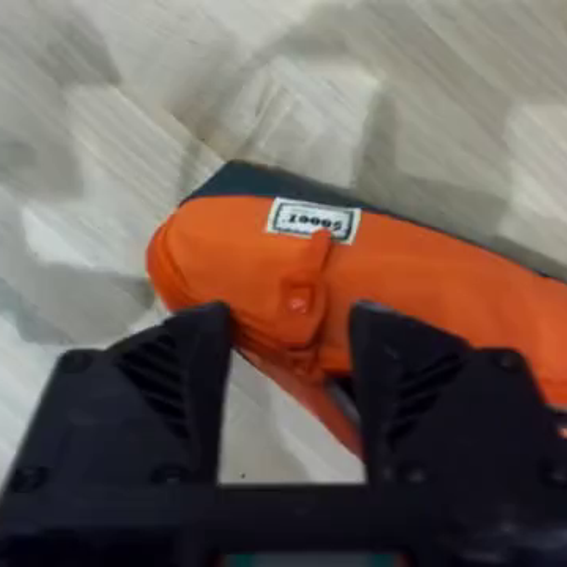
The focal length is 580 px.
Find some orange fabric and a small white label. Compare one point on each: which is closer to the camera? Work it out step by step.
Orange fabric: pixel (289, 281), depth: about 22.8 cm
Small white label: pixel (300, 218), depth: about 25.1 cm
Depths: 22.8 < 25.1
Closer to the camera: orange fabric
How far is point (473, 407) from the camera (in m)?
0.12
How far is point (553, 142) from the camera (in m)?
0.26
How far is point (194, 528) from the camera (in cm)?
9.4
